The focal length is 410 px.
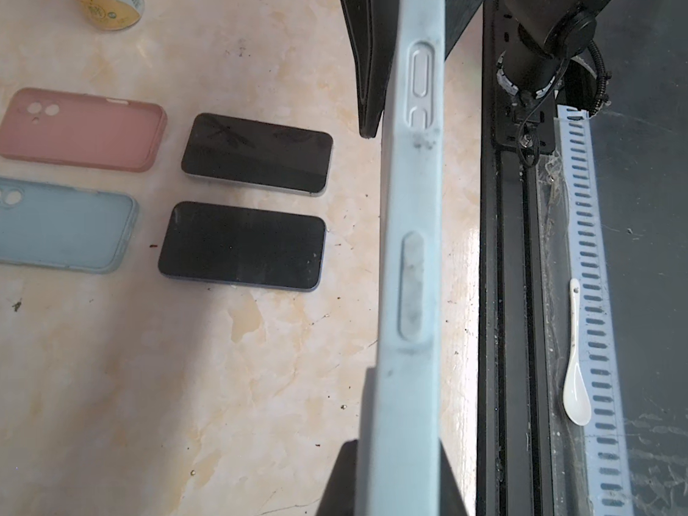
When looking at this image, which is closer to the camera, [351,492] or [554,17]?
[351,492]

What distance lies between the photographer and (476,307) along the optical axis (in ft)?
1.28

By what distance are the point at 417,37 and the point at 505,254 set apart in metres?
0.36

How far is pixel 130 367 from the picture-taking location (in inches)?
14.63

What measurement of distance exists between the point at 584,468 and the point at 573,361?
0.08 metres

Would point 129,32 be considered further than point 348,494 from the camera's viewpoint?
Yes

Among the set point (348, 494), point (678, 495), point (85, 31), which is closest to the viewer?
point (348, 494)

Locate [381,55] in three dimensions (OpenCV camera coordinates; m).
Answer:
(0.015, -0.074, 0.154)

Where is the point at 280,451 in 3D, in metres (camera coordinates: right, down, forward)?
(-0.049, 0.147, 0.351)

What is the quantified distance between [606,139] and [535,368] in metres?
0.28

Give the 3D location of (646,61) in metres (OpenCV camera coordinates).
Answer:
(0.404, -0.244, 0.494)

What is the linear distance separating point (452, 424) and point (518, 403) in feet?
0.21

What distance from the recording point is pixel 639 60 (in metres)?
0.49

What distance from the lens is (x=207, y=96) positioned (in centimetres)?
46.3

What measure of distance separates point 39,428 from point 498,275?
41.3 centimetres

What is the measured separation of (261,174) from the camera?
0.42 metres

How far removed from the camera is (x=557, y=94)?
476 mm

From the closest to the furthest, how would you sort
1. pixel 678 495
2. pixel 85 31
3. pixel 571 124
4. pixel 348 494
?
pixel 348 494
pixel 678 495
pixel 571 124
pixel 85 31

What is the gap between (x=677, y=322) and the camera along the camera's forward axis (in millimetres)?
383

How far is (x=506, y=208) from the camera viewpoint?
42.3 centimetres

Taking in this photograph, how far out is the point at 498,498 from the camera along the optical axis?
0.34 meters

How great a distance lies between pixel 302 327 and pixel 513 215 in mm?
243

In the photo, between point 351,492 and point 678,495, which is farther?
point 678,495
